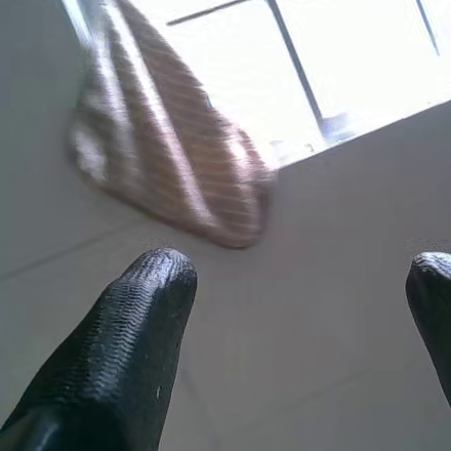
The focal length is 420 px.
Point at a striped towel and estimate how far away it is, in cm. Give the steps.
Position in the image: (165, 151)
Edges: (85, 175), (196, 78)
Size in pixels = sqrt((196 - 85)^2 + (175 - 78)^2) = 147 px
True size: about 17.1 cm
Distance = focal length * true size / size in pixels = 420 * 17.1 / 147 = 48.9 cm
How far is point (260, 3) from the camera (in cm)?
56.5
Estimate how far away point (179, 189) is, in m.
0.48
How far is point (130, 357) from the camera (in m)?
0.06
